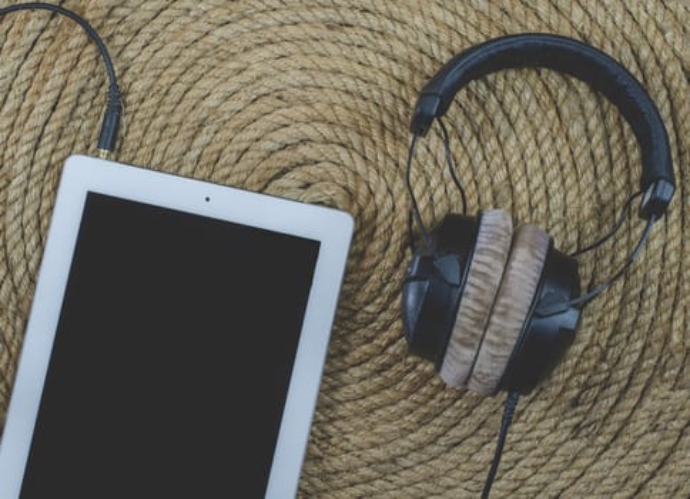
How long is it, the beige ear pad at (x=478, y=295)?
=> Estimated 0.104 m.
How long is it, the headphone at (x=499, y=265)?
=> Estimated 0.208 m.
Report the depth value at the beige ear pad at (x=478, y=295).
=> Maybe 0.703 m.
Where along the depth axis is the headphone headband at (x=579, y=69), counting from the camera?
=> The headphone headband at (x=579, y=69) sits about 0.756 m away.
Camera distance of the headphone at (x=499, y=265)?
=> Maybe 0.704 m.
